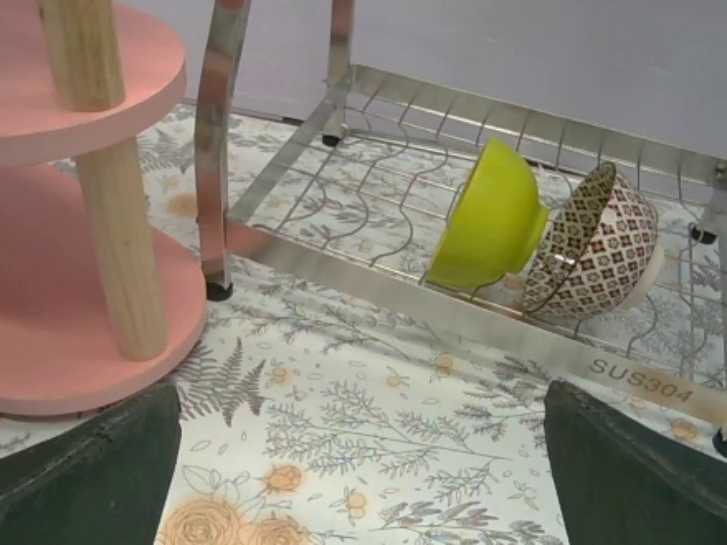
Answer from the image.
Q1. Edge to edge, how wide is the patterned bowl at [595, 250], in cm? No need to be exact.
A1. 9 cm

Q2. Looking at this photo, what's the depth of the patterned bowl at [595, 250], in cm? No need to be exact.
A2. 40 cm

